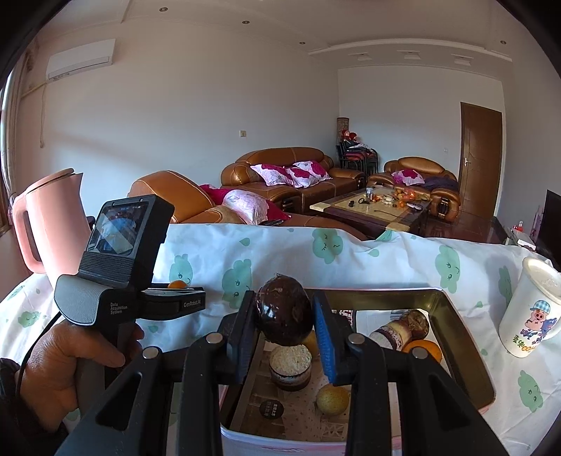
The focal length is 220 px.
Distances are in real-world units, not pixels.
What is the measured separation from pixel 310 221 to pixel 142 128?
195.2 centimetres

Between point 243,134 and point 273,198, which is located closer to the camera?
point 273,198

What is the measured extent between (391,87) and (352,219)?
3.653m

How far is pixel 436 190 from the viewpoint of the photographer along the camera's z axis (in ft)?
8.200

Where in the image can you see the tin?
(466, 337)

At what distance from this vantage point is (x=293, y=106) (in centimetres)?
307.3

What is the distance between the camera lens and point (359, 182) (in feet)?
10.896

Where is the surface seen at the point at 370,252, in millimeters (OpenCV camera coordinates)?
(106, 13, 247)

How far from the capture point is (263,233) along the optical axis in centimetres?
28.9

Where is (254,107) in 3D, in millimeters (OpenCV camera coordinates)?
(-405, -1874, 2578)

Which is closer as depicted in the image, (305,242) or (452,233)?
(305,242)

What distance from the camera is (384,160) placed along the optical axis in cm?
375.4

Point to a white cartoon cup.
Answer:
(535, 309)

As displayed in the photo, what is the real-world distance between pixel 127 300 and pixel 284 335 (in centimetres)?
10.4

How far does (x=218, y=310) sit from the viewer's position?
0.245 m

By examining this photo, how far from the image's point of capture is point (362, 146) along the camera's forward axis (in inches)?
141.11

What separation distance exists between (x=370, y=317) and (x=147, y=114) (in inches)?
99.04

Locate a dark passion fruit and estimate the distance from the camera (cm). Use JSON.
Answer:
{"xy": [284, 310], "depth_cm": 10.0}

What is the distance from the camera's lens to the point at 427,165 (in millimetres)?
2949

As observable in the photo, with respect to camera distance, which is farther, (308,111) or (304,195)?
(308,111)
